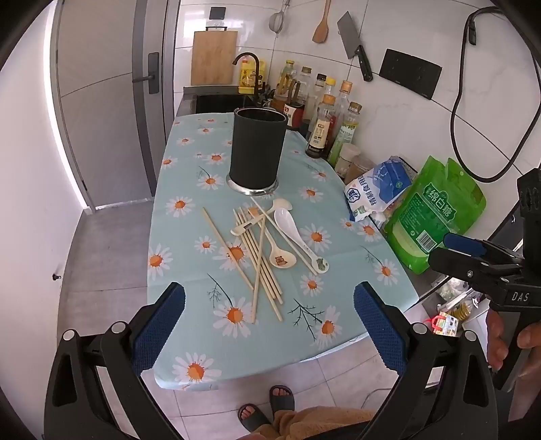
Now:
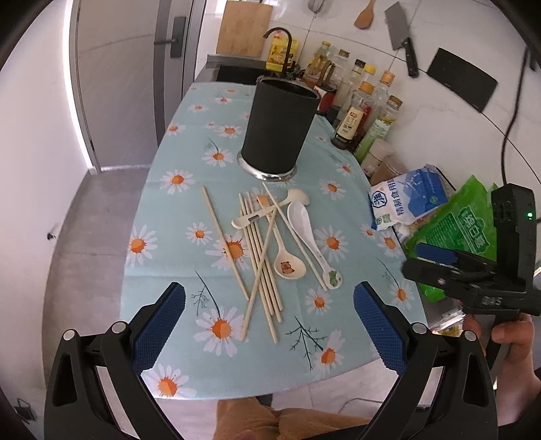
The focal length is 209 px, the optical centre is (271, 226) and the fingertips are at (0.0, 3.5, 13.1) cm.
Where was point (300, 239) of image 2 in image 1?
[288, 237]
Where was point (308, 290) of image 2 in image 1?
[301, 276]
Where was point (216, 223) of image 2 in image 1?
[218, 235]
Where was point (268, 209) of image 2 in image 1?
[259, 217]
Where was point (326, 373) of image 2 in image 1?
[328, 343]
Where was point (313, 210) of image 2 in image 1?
[296, 213]
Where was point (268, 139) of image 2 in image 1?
[249, 161]
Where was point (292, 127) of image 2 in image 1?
[269, 149]
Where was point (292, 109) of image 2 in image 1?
[266, 134]
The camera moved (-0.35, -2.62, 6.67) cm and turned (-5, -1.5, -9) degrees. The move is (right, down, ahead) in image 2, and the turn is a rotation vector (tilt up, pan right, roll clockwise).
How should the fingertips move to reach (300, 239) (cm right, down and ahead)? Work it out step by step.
Same point in image 1: (288, 237)
Lens distortion: small
Corrected for the turn = (288, 237) rotated by (5, 1.5, 9) degrees = (293, 222)
Disparity in y = 222 - 239 = -17 px
Pixels from centre = 222 - 226 = -4 px
Depth = (focal length × move down - pixels from centre × move ahead) / disparity = (209 × (-2.62) - (-4) × 6.67) / (-17) = (-547.58 - (-26.68)) / (-17) = -520.9 / (-17) = 30.6 cm
Right of the camera = (x - centre x) × depth / focal length = (300 - 271) × 30.6 / 209 = 4.2 cm
Down from the camera = (y - centre y) × depth / focal length = (239 - 226) × 30.6 / 209 = 1.9 cm
Offset = (right, down, depth) - fingertips = (4.2, 1.9, 30.6) - (0.0, 3.5, 13.1) = (4.2, -1.6, 17.5) cm
If I closed now, would that point be between the fingertips? no
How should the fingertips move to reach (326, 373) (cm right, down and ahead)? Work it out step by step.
Same point in image 1: (328, 343)
Lens distortion: too large to triangulate
Estimated depth ≈ 20.5 cm
Right of the camera ≈ 6.7 cm
Down from the camera ≈ 18.2 cm
Offset = (right, down, depth) - fingertips = (6.7, 18.2, 20.5) - (0.0, 3.5, 13.1) = (6.7, 14.7, 7.4) cm
If I closed now, would that point be between the fingertips? no
